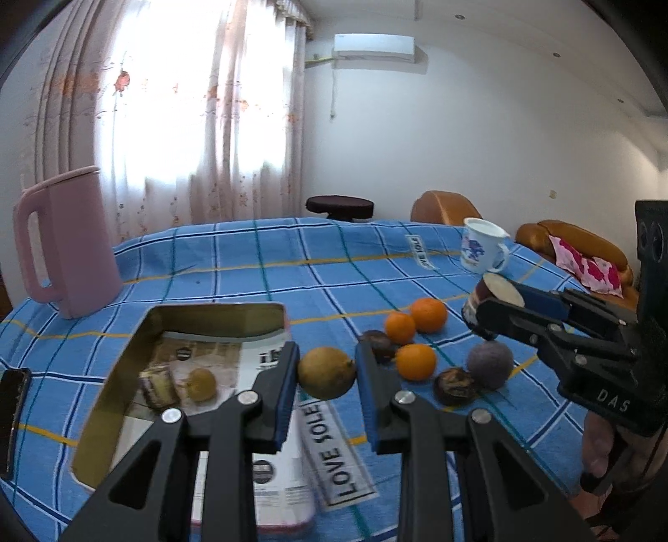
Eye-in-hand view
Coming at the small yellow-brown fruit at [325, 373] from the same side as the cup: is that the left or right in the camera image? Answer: right
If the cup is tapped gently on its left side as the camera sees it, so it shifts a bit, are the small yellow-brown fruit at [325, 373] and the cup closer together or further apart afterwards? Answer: further apart
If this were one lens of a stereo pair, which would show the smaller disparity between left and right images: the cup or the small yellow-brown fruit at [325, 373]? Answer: the cup
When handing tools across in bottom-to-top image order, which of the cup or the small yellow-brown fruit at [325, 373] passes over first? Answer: the small yellow-brown fruit
